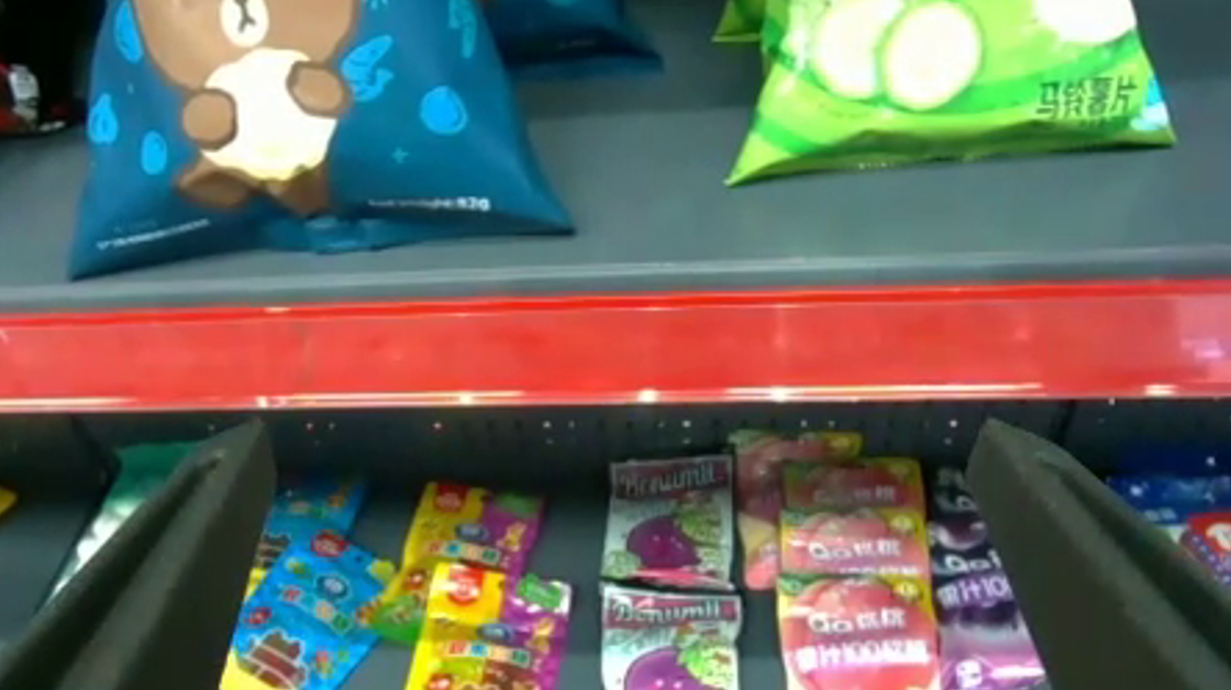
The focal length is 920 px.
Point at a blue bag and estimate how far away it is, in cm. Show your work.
Position in the image: (367, 153)
Edge pixels: (90, 126), (507, 88)
Apparent span = √((507 - 90)² + (126 - 88)²) = 419 px
Real span ≈ 16.6 cm
Distance from the camera = focal length · real span / apparent span = 920 · 16.6 / 419 = 36.4 cm
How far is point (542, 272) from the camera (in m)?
0.34
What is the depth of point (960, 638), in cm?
66.9
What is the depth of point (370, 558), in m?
0.78
